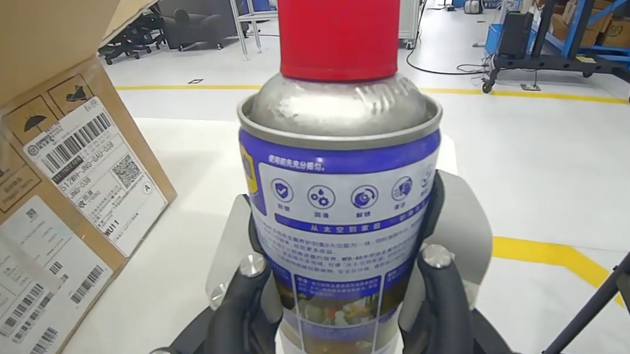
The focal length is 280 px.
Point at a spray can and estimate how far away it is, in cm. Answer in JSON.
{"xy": [341, 139], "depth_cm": 6.8}
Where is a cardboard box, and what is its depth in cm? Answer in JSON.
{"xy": [81, 189], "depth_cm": 22.1}
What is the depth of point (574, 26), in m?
1.927
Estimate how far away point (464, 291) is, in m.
0.078
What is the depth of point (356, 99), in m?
0.073
